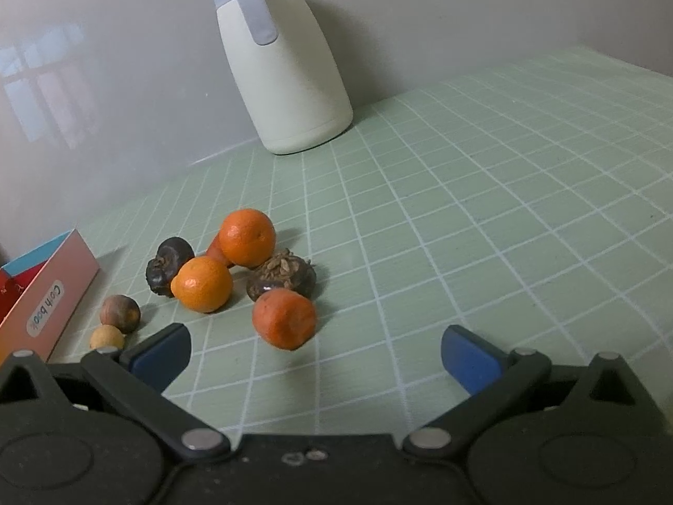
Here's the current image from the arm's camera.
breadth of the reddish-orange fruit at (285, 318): 3.6cm.
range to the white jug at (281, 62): 41.8cm.
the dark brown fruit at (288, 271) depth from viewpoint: 22.7cm.
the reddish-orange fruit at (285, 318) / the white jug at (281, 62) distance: 33.3cm.
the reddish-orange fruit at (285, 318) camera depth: 19.3cm.
